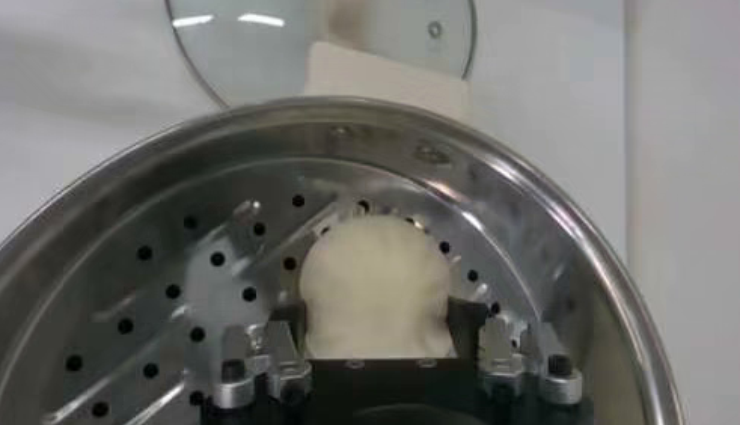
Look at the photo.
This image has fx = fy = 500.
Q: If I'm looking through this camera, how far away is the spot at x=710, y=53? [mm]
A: 466 mm
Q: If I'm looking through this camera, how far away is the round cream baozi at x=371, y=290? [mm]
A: 228 mm
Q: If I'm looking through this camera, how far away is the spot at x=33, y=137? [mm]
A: 358 mm
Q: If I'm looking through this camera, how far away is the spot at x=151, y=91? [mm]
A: 388 mm
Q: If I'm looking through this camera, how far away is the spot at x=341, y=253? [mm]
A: 231 mm
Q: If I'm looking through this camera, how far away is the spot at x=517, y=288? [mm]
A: 280 mm
